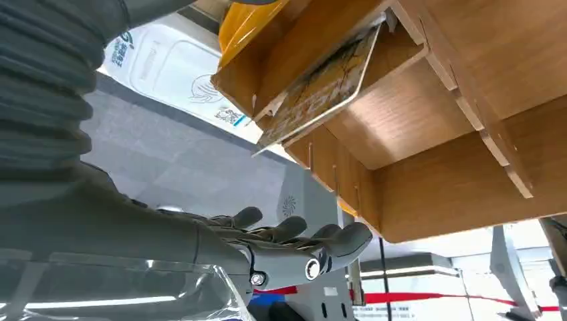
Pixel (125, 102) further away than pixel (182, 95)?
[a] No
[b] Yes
b
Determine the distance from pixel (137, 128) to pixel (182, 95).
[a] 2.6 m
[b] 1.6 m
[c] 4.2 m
b
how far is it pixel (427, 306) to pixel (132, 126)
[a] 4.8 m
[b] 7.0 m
a
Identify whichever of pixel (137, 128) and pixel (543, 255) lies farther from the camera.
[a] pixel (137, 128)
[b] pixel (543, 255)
b
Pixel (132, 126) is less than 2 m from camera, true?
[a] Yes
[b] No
a
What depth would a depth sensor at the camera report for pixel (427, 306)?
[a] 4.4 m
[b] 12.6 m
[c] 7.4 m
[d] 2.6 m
a
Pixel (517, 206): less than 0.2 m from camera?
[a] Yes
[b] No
a
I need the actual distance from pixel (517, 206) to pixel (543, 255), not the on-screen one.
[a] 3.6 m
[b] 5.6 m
b
